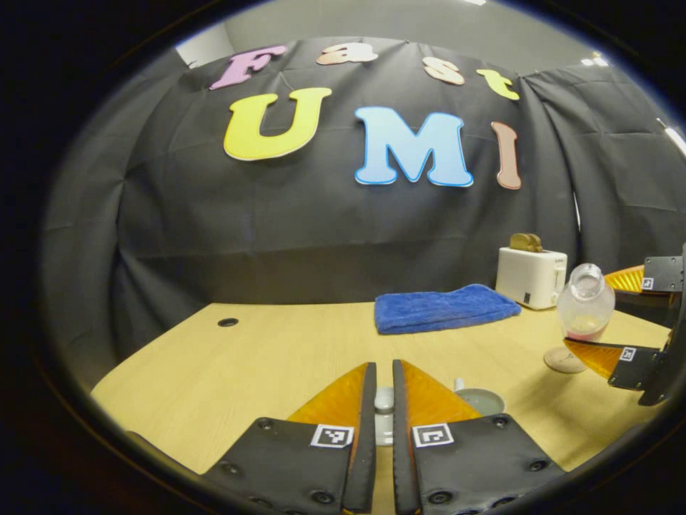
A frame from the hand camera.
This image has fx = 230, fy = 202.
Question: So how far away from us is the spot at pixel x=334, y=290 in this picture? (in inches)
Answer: 26.6 in.

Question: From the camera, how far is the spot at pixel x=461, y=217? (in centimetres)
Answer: 65.1 cm.

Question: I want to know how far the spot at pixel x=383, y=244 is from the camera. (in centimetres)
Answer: 66.1 cm.

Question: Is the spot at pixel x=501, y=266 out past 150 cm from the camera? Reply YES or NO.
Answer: NO.

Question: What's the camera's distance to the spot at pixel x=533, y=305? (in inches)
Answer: 17.5 in.

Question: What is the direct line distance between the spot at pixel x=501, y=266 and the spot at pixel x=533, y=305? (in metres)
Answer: 0.211 m.

